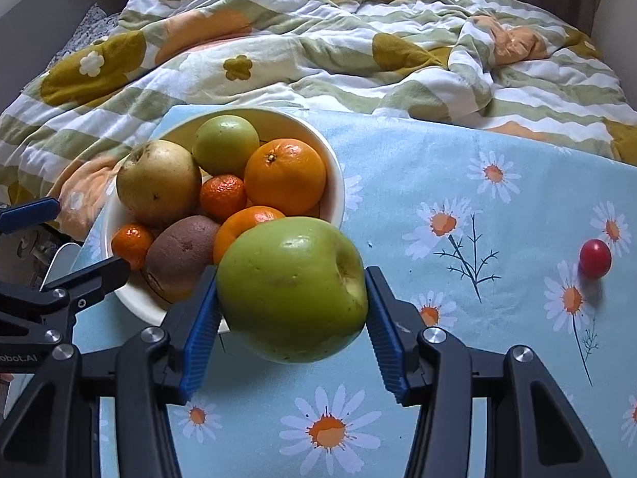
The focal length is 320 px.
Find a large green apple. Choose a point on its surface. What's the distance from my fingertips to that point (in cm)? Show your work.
Where the fingertips would meet: pixel (293, 282), depth ~ 12.9 cm
Large green apple: pixel (291, 287), depth ~ 8.6 cm
Ahead = object depth - fingertip depth = 8.6 - 12.9 = -4.3 cm
Right of the fingertips ~ -0.1 cm
Down from the fingertips ~ -1.1 cm
Straight-line distance = sqrt(ahead**2 + right**2 + down**2) = sqrt((-4.3)**2 + (-0.1)**2 + (-1.1)**2) = 4.4 cm
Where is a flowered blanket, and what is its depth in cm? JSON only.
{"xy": [342, 35], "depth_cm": 64.2}
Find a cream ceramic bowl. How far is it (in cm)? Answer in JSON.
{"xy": [271, 123], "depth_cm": 27.0}
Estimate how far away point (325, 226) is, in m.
0.102
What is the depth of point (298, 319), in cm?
8.4
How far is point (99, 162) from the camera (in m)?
0.623
